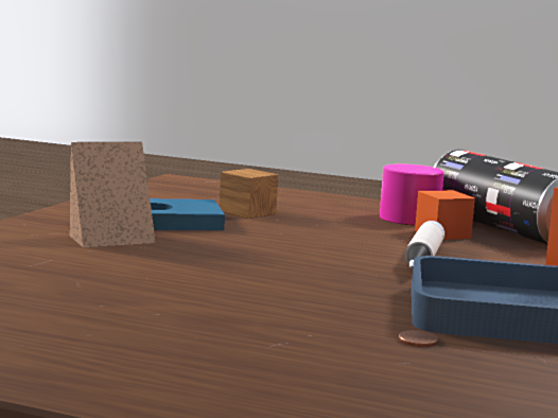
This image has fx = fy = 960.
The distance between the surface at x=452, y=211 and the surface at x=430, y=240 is 8 centimeters.
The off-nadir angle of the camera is 79 deg.
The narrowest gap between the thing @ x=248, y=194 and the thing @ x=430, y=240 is 13 centimeters.
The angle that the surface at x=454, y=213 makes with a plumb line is 0 deg.
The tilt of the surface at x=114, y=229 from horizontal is 63 deg.
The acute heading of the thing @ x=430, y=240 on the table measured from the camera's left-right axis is 74 deg.
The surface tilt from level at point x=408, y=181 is 90 deg.
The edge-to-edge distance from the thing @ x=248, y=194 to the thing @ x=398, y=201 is 8 centimeters.
